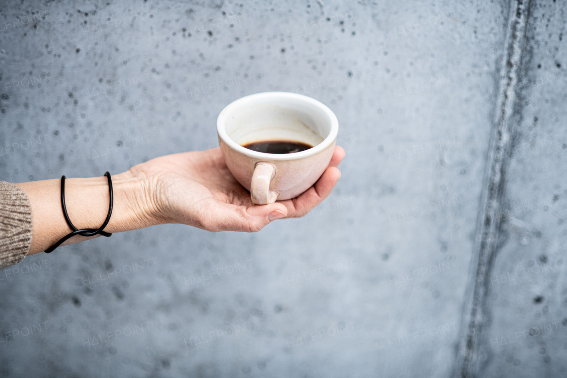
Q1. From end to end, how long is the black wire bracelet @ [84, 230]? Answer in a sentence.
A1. At its longest, the black wire bracelet @ [84, 230] measures roughly 76 millimetres.

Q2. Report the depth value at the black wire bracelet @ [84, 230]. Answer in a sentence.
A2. The camera is separated from the black wire bracelet @ [84, 230] by 322 millimetres.

